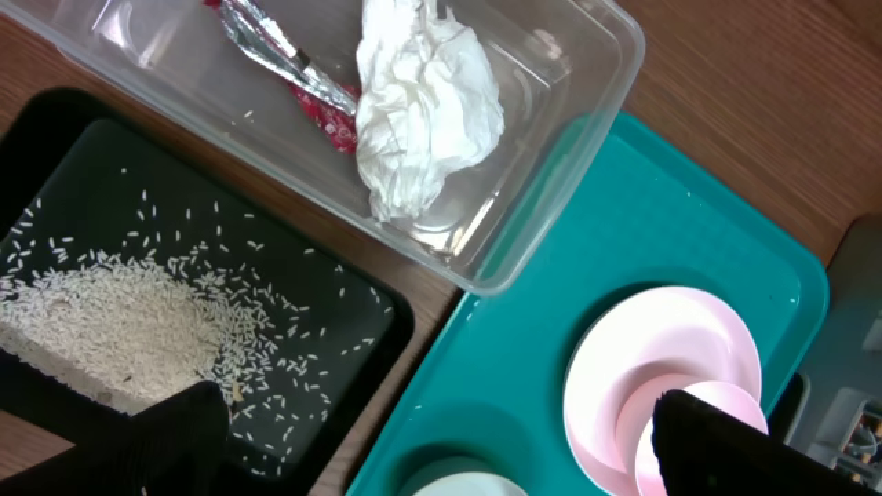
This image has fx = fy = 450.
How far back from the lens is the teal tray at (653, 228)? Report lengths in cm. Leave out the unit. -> 38.4
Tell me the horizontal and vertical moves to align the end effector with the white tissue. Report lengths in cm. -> left: 0.8, then up: 1.6
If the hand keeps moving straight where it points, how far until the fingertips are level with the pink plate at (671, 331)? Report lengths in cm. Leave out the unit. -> 24.4
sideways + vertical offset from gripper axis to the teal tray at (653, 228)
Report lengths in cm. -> right: 18.2, then down: 8.0
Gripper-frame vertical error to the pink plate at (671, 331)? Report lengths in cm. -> down: 16.0
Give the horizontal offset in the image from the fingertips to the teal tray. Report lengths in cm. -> right: 18.2
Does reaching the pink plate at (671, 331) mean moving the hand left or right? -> right
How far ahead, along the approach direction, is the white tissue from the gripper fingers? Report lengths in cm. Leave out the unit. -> 23.1
